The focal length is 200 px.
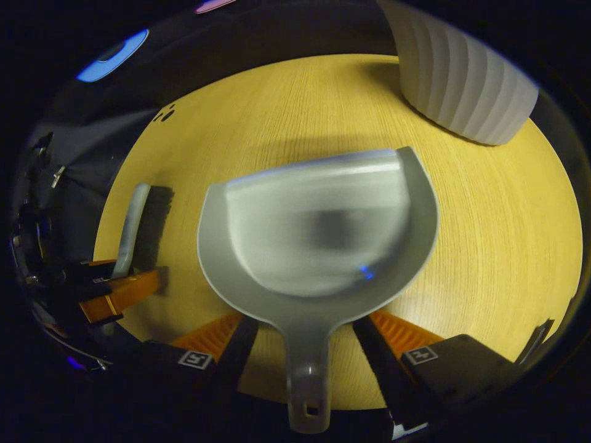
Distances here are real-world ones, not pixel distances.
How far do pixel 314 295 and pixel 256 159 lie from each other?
17.3 centimetres

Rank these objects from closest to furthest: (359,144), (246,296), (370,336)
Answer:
(370,336) < (246,296) < (359,144)

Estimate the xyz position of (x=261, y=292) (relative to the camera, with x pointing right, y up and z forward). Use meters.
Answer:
(-0.027, -0.063, 0.144)

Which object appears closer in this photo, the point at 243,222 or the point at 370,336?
the point at 370,336

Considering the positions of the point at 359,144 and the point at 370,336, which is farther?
the point at 359,144

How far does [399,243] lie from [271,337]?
0.464 feet

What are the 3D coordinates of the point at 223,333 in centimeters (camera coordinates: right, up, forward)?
(-4.6, -7.9, 9.9)

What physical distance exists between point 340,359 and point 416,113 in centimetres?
32.4

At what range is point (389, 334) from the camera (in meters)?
0.088

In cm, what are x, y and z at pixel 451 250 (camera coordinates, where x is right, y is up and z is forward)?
(13.7, -2.8, 13.2)

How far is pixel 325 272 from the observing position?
147 millimetres

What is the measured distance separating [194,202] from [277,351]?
0.685ft

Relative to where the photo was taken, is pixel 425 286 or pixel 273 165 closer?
pixel 425 286

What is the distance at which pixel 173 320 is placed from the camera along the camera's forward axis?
176 millimetres

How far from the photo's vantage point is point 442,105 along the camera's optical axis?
0.443ft

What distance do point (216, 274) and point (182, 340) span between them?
0.218ft

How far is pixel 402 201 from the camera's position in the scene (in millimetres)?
145

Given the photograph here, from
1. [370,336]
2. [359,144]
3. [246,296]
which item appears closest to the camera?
[370,336]

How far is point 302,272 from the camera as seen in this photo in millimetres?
151

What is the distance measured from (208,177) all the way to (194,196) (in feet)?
0.106

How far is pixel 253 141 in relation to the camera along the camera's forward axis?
224mm

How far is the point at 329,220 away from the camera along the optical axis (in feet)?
0.522

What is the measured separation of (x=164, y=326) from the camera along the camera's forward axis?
0.176 m
